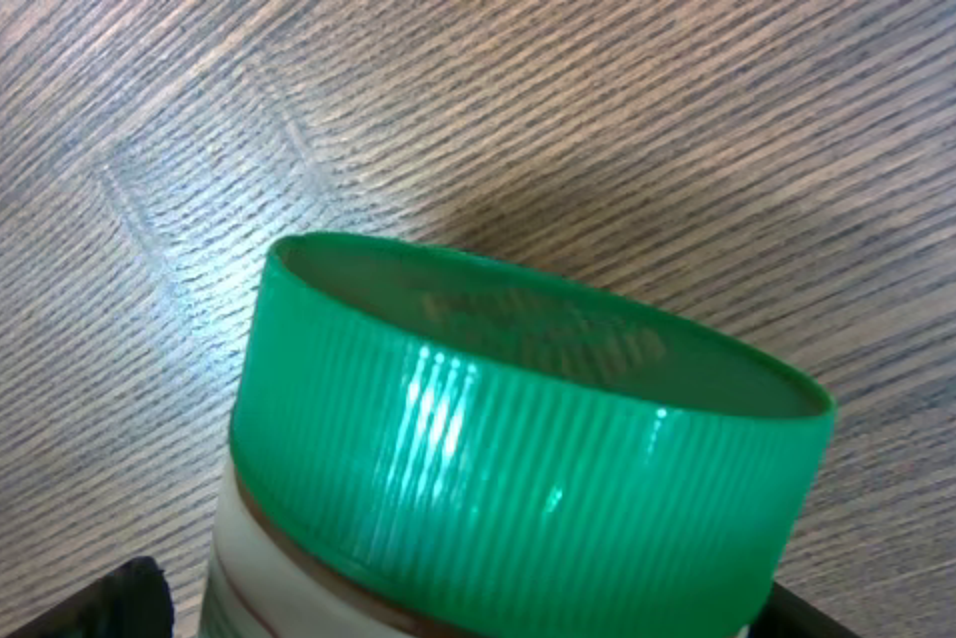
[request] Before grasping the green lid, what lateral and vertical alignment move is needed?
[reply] 0.3 inches right; 1.7 inches up
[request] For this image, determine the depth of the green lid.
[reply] About 2.1 inches
